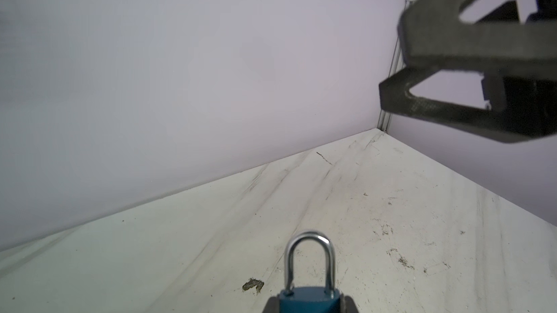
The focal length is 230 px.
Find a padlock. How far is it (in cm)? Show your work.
Pixel: (309, 305)
Edge pixels: (278, 296), (339, 296)
Size in the image = 339 - 278 = 61 px
Real size ≈ 2.3 cm
Depth = focal length * real size / size in the image = 230 * 2.3 / 61 = 8.7 cm
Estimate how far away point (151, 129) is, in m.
0.431
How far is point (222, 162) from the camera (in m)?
0.547
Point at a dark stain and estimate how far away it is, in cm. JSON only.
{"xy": [253, 283], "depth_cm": 35.1}
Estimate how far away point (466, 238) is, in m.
0.443
